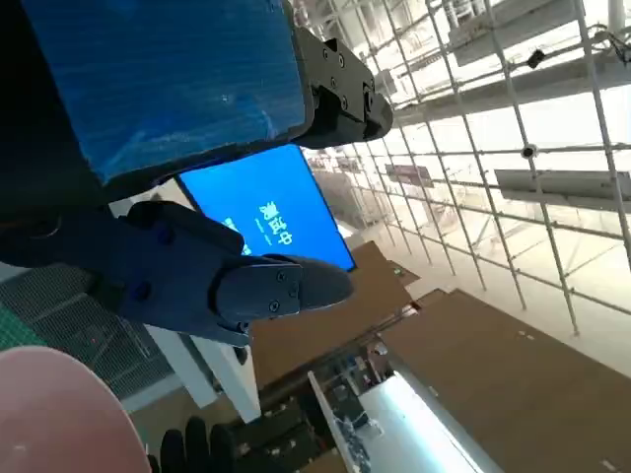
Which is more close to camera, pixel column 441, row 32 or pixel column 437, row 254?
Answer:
pixel column 441, row 32
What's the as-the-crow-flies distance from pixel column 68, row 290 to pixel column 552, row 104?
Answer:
3.04 meters
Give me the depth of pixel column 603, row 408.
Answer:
2.15 meters
